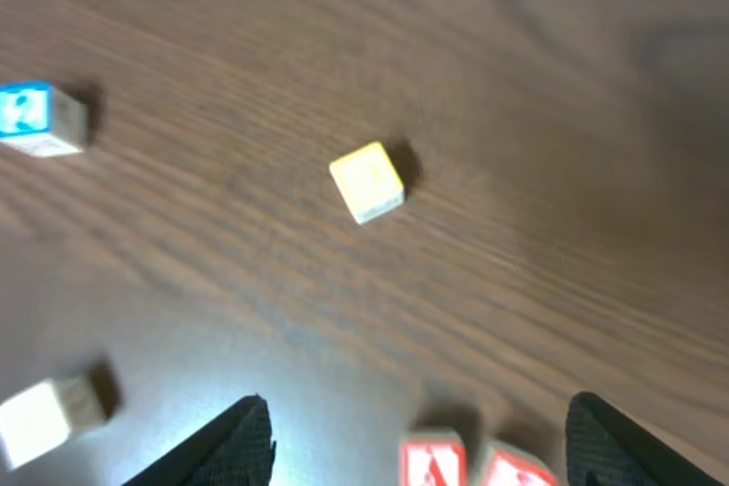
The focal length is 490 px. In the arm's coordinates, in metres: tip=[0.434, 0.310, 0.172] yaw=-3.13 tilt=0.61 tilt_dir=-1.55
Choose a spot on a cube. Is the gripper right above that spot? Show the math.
Cube: pixel (35, 116)
Spot straight below the gripper: (415, 376)
Gap right in the image ≈ -0.202 m
Gap up in the image ≈ 0.134 m
Image right, in the arm's axes = (cos(yaw), sin(yaw)) = (cos(-3.13), sin(-3.13)) = (-1.000, -0.012)
Image up, in the arm's axes = (-sin(yaw), cos(yaw)) = (0.012, -1.000)
Move = gap right × image right + gap up × image up = -0.202 × (-1.000, -0.012) + 0.134 × (0.012, -1.000) = (0.204, -0.132) m
Goal = tip + move = (0.434, 0.310) + (0.204, -0.132) = (0.638, 0.178) m
Length of the move = √(0.204² + (-0.132)²) = 0.243 m
Lined up (within 0.02 m)? 0.243 ≥ 0.02, so no
